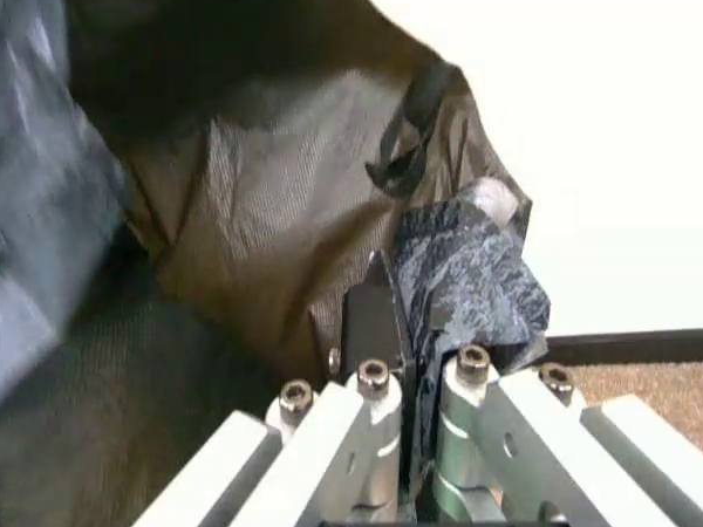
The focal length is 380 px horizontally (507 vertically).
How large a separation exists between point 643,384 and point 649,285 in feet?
0.438

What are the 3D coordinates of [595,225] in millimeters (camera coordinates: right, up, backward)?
(311, 36, -482)

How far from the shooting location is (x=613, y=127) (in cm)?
41.5

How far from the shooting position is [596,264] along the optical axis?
51.2 centimetres

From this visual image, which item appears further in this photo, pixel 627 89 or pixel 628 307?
pixel 628 307

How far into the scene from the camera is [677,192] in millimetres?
444

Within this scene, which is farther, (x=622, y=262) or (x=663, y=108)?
(x=622, y=262)

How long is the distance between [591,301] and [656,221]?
117 mm

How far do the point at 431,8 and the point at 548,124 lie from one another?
16.5 centimetres

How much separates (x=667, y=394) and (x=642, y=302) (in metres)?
0.120

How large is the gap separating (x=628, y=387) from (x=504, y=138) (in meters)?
0.375

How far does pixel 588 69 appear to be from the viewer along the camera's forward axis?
15.30 inches

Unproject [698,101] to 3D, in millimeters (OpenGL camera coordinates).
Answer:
(357, 125, -390)

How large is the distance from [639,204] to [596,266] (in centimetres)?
8.1

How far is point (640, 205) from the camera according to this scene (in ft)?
1.505

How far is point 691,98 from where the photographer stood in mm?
390

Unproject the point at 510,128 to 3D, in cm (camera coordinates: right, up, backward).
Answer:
(18.0, 11.5, -43.1)

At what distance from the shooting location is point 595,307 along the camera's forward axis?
0.552 meters

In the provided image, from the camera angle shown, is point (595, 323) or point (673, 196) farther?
point (595, 323)

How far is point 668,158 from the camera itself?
0.425 meters

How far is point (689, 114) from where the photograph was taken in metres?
0.397
